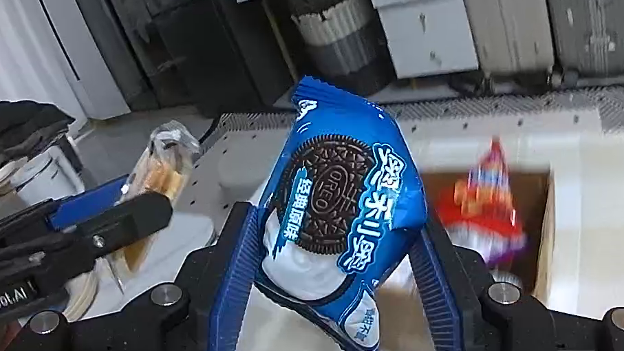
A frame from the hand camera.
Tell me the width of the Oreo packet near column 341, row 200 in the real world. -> about 4.3 cm
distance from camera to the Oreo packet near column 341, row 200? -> about 11.0 cm
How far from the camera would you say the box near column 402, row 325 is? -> about 32.2 cm
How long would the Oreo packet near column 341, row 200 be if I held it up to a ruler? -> about 6.5 cm
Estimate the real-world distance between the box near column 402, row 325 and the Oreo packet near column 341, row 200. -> about 27.0 cm
